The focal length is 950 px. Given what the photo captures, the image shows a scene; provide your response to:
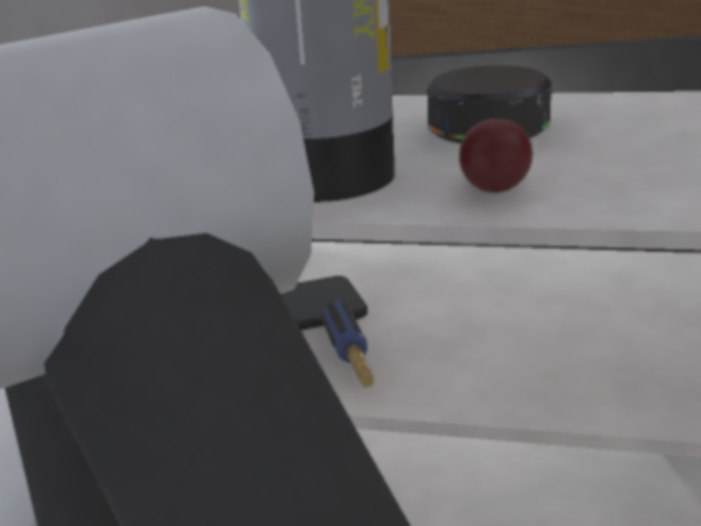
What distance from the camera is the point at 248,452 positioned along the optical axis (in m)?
0.212

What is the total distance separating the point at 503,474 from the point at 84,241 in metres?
0.592

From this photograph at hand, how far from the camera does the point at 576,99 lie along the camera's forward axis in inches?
29.03

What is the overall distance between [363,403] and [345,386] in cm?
2.4

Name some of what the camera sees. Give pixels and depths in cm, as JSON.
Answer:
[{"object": "screwdriver", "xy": [347, 338], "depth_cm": 64.9}, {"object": "can", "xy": [489, 99], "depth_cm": 63.8}, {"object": "ball", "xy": [495, 155], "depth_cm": 54.7}]

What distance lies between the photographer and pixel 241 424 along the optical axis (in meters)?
0.213

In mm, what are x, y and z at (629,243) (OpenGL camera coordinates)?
(147, 10, -515)

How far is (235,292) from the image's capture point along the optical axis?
22.6 cm

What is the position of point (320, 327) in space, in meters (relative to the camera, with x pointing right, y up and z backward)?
(-0.022, -0.048, -0.710)

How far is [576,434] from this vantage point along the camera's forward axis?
572mm

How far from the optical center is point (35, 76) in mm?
219

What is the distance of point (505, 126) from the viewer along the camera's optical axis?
0.553 m

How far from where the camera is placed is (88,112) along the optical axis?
216 mm
